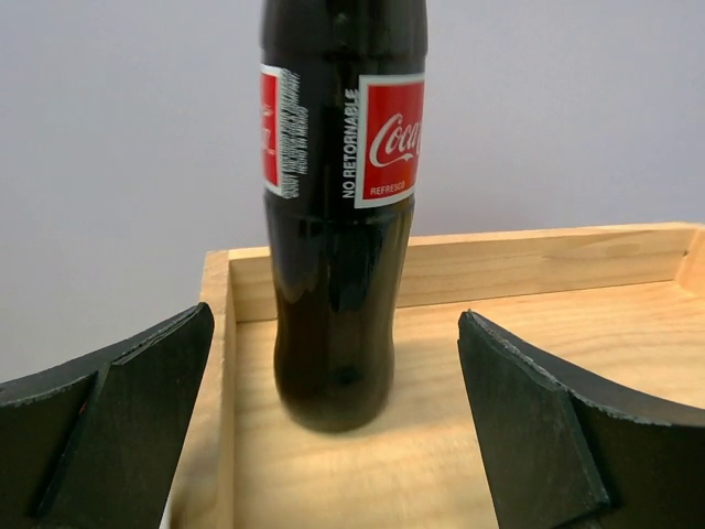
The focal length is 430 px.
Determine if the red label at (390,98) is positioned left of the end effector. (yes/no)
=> No
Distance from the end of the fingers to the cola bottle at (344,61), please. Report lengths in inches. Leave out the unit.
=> 3.3
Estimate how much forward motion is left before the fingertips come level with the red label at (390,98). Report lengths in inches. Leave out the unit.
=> 2.1
